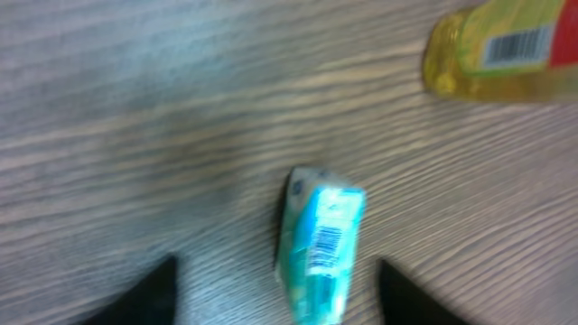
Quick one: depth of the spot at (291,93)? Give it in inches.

Depth: 6.8 inches.

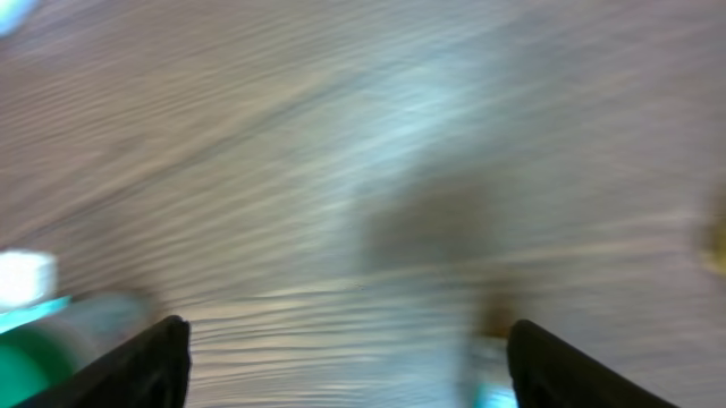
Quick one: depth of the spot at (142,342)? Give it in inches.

Depth: 3.0 inches.

